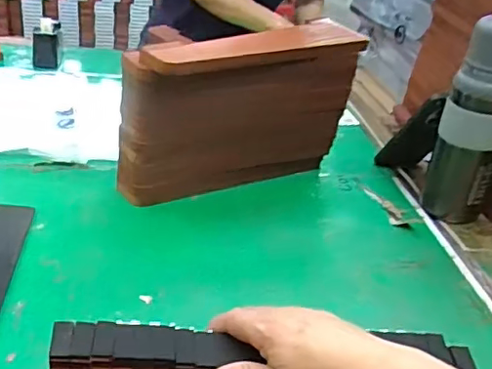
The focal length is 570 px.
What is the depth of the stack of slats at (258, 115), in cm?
71.6
